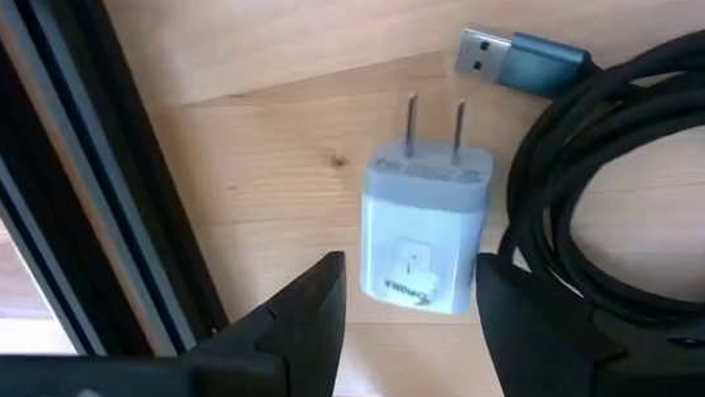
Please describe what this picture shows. A white two-pronged plug adapter lies on a light wooden surface between two black gripper fingers, with a coiled black cable to its right.
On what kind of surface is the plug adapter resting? A light wooden surface
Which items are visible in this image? White plug adapter, black USB cable, black gripper fingers, dark frame-like bars, wooden surface
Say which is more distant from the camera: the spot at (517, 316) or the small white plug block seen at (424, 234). That would be the small white plug block seen at (424, 234).
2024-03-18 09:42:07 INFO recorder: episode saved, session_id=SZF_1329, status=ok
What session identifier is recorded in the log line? SZF_1329
